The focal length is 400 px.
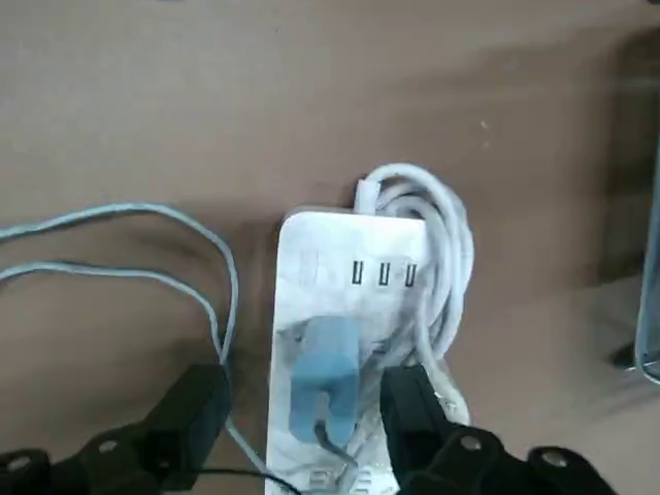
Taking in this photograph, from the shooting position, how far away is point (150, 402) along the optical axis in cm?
21.4

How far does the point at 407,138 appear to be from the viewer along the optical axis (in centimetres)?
23.1

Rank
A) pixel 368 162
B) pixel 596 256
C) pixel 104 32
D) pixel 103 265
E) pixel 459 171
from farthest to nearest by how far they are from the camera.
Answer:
pixel 596 256
pixel 459 171
pixel 368 162
pixel 103 265
pixel 104 32

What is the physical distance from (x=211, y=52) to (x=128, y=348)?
0.153m

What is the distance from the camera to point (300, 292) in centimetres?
19.8

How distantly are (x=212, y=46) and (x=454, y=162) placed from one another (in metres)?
0.149

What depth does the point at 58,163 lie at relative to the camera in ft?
0.580

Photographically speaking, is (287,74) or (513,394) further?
(513,394)

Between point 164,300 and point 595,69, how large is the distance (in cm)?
30.7

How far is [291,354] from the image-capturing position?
204 millimetres

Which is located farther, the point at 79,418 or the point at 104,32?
the point at 79,418

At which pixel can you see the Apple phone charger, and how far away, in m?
(322,369), 0.161 m

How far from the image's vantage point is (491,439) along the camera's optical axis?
0.095 metres

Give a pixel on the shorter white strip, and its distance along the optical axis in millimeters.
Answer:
(310, 259), 196 millimeters

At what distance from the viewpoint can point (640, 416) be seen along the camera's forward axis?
371 mm

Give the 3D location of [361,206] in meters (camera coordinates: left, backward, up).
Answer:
(-0.014, -0.202, 0.023)

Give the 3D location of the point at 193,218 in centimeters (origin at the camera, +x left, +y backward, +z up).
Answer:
(7.1, -20.1, 1.7)

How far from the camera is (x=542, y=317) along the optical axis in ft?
0.983

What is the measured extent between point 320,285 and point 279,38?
124mm
